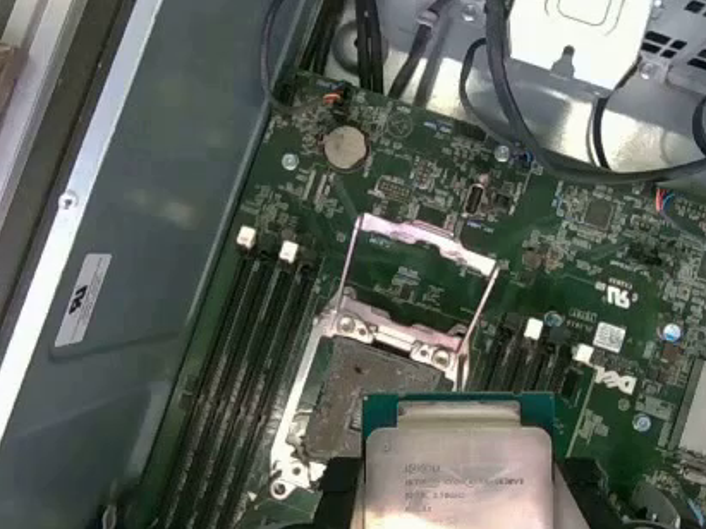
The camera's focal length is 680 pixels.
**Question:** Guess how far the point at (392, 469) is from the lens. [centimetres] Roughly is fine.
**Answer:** The depth is 16 centimetres.

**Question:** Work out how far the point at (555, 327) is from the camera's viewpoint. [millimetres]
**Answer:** 295 millimetres from the camera.

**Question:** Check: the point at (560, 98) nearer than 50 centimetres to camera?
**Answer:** yes

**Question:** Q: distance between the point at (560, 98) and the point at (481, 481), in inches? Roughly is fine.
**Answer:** Somewhere around 9 inches.

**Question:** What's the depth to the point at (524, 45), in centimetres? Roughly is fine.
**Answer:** Approximately 23 centimetres.

